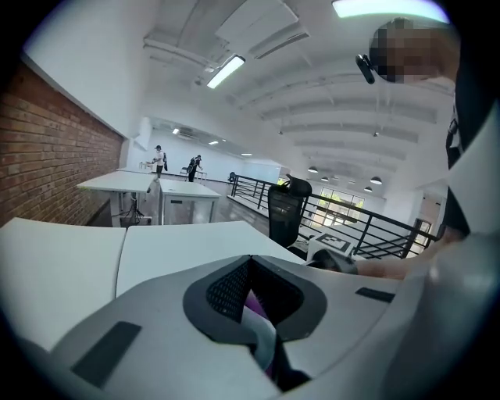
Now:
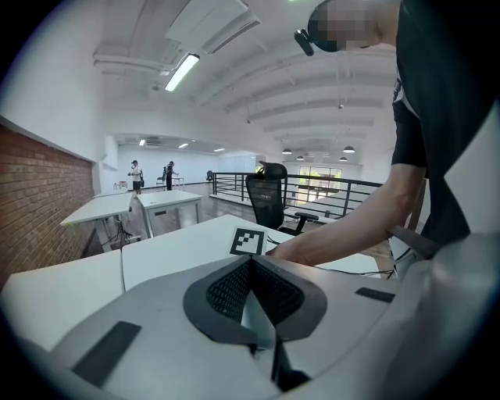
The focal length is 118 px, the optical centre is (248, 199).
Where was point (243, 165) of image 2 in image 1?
[266, 174]
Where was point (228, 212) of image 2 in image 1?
[241, 217]
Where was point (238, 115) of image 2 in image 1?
[272, 124]
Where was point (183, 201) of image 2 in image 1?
[202, 196]
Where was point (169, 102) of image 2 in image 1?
[209, 99]
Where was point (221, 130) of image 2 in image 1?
[253, 135]
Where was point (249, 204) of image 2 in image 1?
[265, 214]
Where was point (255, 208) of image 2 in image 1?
[271, 221]
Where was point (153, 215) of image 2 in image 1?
[169, 202]
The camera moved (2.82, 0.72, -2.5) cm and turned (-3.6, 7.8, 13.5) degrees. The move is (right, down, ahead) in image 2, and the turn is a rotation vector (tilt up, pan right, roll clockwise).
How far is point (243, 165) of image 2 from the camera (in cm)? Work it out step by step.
In image 1: (266, 174)
Lens distortion: small
With the camera's turn undone = (266, 174) rotated by (3.6, -7.8, -13.5) degrees = (243, 165)
Disparity in x = 243 − 243 = 0 px, too small to triangulate
Depth ≈ 541.7 cm
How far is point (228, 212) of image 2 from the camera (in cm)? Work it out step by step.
In image 1: (241, 217)
Lens distortion: small
With the camera's turn undone = (241, 217) rotated by (3.6, -7.8, -13.5) degrees = (229, 213)
Disparity in x = 229 − 228 = 1 px, too small to triangulate
Depth ≈ 305.6 cm
